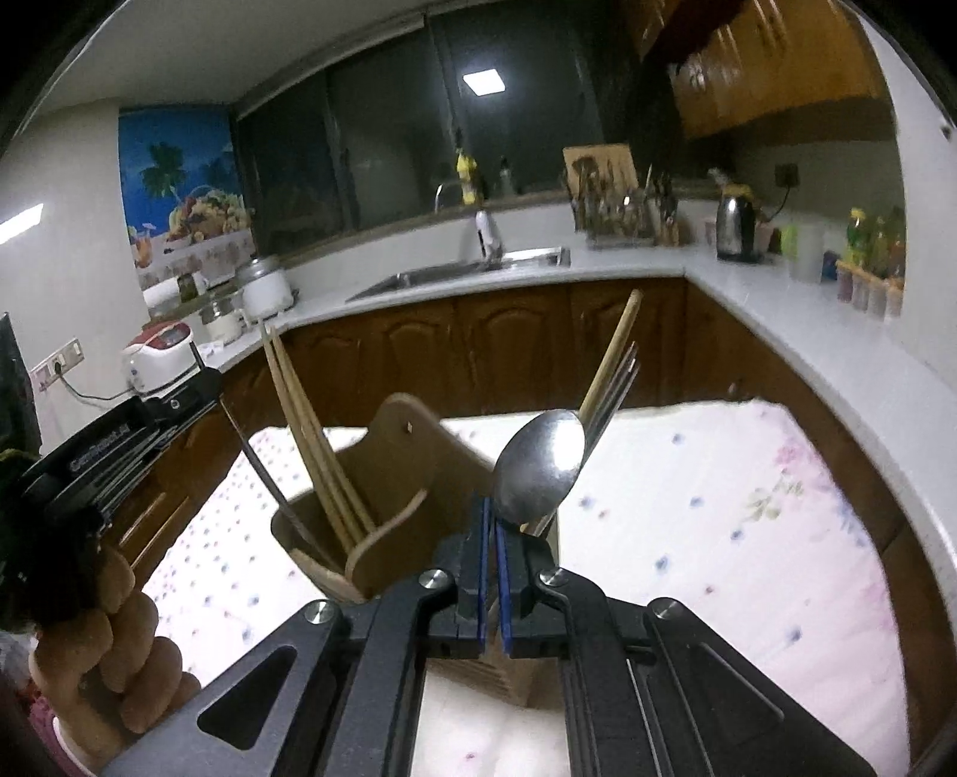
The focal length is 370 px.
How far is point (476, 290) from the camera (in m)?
1.073
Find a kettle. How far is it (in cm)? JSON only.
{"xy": [735, 208], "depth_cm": 80.5}
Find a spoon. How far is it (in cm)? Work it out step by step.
Pixel: (539, 465)
Edge pixels: (503, 519), (574, 413)
Size in the image = sqrt((574 - 503)^2 + (519 - 413)^2) = 128 px
Actual size ≈ 3.6 cm
Depth = focal length * actual size / size in the image = 370 * 3.6 / 128 = 10.4 cm
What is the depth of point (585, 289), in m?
1.025
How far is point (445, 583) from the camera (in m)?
0.077
